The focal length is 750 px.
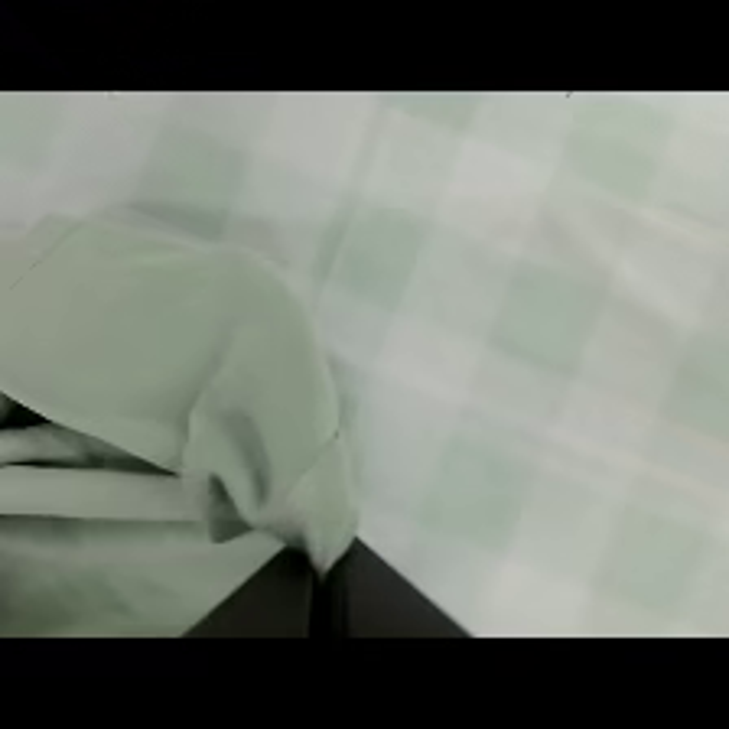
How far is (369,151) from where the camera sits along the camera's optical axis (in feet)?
1.01

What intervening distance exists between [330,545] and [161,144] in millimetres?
197

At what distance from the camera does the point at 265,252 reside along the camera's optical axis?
1.008 feet

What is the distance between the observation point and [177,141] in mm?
306

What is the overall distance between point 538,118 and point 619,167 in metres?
0.04

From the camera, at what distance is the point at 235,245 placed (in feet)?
1.01

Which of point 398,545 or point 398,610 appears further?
point 398,545

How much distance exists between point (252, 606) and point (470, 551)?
0.601ft

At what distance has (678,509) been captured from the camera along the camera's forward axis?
0.31 meters

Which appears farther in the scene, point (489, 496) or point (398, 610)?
point (489, 496)

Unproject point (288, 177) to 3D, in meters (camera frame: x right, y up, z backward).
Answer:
(-0.012, 0.094, -0.307)

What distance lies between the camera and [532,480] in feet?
1.01

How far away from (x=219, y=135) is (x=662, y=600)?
0.27m

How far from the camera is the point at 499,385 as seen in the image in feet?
1.01

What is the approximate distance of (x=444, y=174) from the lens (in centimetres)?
31.0

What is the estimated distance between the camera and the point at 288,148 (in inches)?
12.09

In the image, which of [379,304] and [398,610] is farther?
[379,304]

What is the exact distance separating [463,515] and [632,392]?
8.8 centimetres

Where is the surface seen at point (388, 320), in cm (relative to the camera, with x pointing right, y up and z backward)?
(3.0, 3.5, -30.8)

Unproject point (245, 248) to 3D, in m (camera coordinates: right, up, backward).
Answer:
(-0.029, 0.064, -0.307)

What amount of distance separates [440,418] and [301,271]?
8.4 cm
